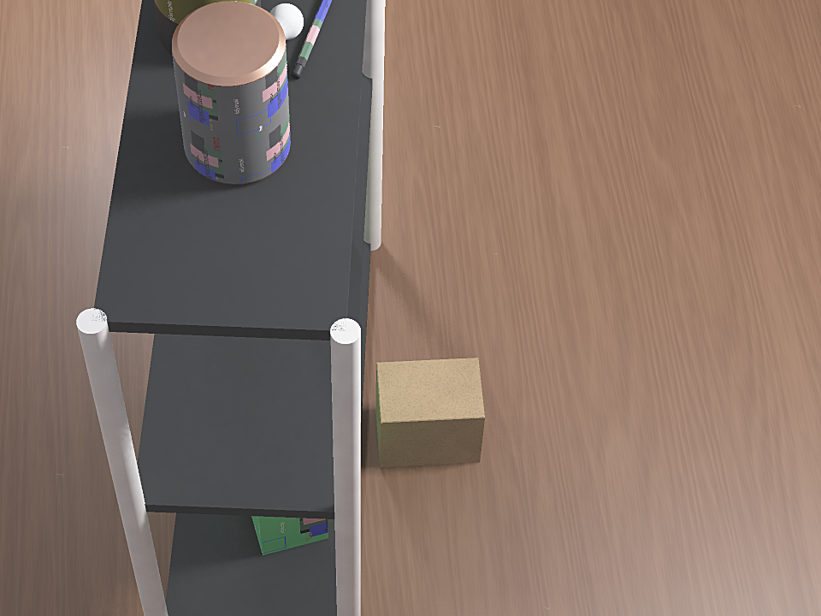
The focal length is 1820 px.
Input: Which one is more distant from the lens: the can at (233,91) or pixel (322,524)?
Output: pixel (322,524)
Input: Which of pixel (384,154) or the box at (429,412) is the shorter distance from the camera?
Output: the box at (429,412)
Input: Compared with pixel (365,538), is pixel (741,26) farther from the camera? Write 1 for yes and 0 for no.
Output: 1
